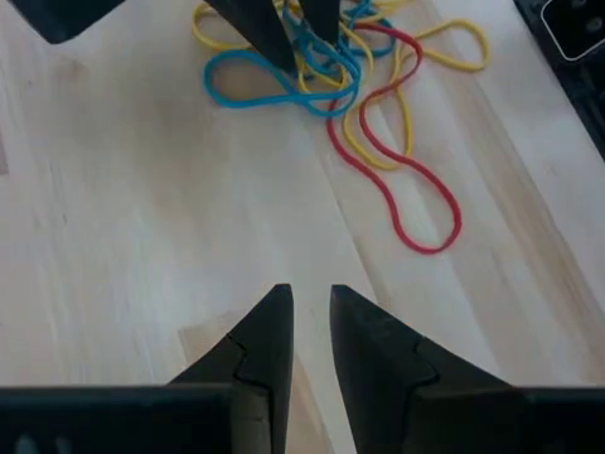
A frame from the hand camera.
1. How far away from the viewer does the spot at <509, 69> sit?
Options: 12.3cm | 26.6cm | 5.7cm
26.6cm
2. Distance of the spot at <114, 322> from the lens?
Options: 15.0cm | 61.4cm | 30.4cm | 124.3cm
15.0cm
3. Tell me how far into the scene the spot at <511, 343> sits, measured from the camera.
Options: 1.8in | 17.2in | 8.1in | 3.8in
8.1in
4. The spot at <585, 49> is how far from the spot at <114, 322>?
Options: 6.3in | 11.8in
11.8in
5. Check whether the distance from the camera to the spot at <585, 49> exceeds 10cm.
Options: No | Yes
Yes
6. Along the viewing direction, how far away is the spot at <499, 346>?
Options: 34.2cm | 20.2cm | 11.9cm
20.2cm
